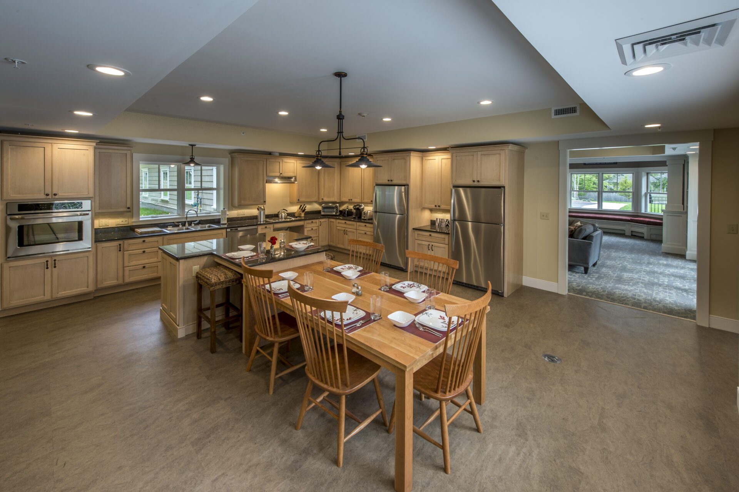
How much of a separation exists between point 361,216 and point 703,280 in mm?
5773

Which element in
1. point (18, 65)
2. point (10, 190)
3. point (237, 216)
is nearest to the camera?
point (18, 65)

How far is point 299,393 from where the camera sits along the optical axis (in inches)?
108

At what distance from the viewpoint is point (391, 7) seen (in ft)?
6.49

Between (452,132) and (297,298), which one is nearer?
(297,298)

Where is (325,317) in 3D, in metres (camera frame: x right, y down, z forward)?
(-0.26, 0.42, 1.94)

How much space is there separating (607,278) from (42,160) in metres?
9.02

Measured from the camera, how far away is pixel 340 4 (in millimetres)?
1945

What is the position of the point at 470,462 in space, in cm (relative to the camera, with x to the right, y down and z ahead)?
(63, 135, 208)

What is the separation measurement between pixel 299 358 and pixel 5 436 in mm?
2048

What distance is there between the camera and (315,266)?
144 inches

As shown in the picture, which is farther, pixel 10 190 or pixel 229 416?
pixel 10 190

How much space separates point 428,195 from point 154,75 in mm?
4984

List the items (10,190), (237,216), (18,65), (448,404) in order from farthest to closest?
(237,216), (10,190), (448,404), (18,65)

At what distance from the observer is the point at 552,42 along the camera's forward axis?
5.48ft

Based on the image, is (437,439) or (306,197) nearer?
(437,439)

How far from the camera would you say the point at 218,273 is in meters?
3.47

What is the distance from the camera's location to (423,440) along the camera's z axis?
2.28 meters

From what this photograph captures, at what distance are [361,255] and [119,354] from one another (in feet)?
8.69

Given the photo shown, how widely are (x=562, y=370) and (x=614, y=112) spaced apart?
8.11ft

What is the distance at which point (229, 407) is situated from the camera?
2562mm

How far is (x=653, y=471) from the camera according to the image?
2.01 meters

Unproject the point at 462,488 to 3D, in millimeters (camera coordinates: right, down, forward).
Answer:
(526, 1379, 1893)
